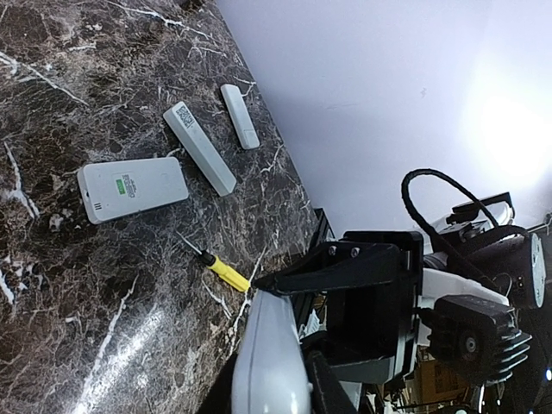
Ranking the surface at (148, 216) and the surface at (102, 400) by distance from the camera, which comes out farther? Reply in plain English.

The surface at (148, 216) is deeper.

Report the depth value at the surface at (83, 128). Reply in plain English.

I'd estimate 251 mm.

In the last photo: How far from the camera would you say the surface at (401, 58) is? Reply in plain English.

That's 631 mm.

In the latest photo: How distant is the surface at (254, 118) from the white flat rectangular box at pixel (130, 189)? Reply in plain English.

Roughly 417 mm in a straight line.

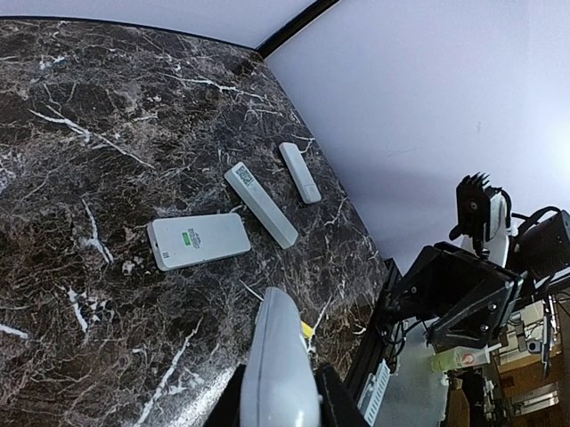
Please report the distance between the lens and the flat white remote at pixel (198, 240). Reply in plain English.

337 mm from the camera.

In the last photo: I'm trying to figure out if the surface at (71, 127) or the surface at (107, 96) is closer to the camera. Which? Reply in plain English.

Going with the surface at (71, 127).

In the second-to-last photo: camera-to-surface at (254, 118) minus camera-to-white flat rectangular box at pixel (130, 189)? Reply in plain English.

361 mm farther.

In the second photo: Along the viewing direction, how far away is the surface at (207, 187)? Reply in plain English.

409 mm from the camera.

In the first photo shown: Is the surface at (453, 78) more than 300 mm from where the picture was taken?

Yes

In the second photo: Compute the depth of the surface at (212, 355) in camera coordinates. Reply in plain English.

Roughly 303 mm from the viewpoint.

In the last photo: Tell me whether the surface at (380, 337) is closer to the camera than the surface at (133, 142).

No

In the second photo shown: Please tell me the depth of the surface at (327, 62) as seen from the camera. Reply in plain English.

Approximately 768 mm.

